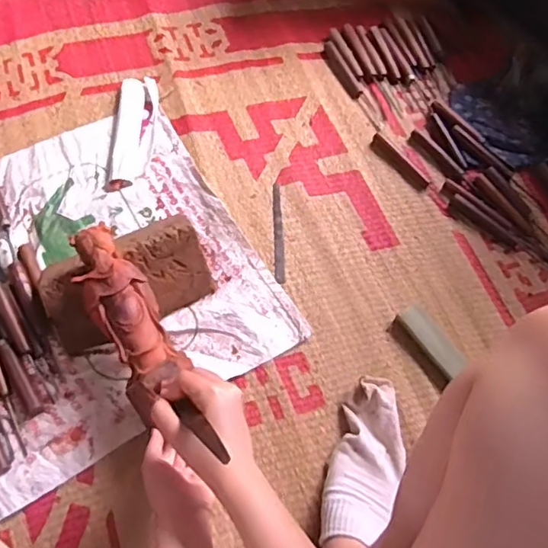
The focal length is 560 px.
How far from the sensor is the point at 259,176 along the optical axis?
863 millimetres

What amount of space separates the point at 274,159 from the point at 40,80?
1.388 ft

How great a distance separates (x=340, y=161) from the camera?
88.3 cm

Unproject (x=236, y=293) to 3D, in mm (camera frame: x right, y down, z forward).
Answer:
(-51, 24, 774)

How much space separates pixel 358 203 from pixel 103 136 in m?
0.418

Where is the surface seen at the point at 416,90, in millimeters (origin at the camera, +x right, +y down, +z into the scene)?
(245, -317, 936)

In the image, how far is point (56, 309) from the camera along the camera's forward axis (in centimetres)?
72.2

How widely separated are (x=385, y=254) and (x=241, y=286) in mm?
221

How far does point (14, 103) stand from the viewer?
0.900 m

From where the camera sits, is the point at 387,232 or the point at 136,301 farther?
the point at 387,232

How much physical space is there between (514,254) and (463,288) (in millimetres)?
103

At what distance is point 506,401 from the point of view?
0.393 meters

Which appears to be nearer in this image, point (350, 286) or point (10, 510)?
point (10, 510)

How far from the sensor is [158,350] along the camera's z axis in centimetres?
65.9

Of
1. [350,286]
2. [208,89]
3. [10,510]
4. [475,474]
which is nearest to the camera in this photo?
[475,474]

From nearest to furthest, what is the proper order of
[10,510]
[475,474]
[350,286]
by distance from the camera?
1. [475,474]
2. [10,510]
3. [350,286]

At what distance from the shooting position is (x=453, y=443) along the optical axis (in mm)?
418

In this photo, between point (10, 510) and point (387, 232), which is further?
point (387, 232)

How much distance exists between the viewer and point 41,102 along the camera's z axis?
35.58 inches

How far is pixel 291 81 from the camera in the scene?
3.088 feet

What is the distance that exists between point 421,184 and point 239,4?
484 millimetres

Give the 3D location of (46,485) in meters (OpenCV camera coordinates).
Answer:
(-0.269, 0.248, 0.681)

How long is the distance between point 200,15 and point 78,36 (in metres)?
0.219
